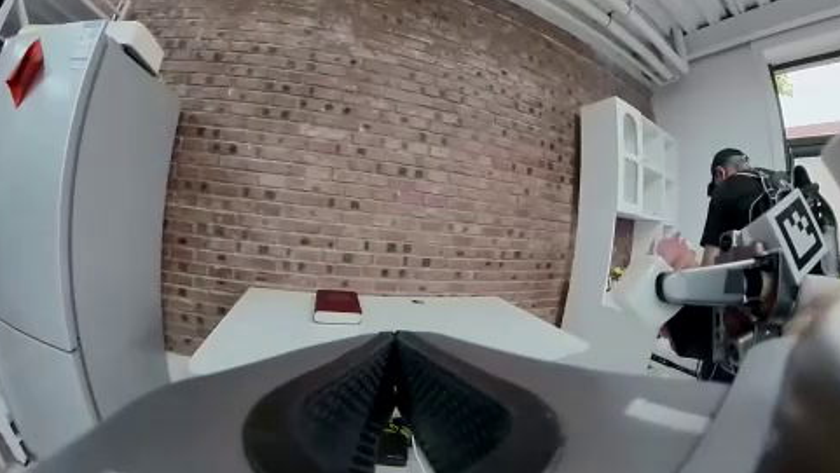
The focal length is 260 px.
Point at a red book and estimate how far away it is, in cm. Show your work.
Position in the image: (337, 308)
Edges: (315, 307), (360, 307)
Size in pixels = 360 - 315 = 45 px
Real size ≈ 15.8 cm
Distance from the camera = focal length · real size / size in pixels = 260 · 15.8 / 45 = 91.3 cm
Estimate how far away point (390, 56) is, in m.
1.196
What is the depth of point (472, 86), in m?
1.322
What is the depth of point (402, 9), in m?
1.217
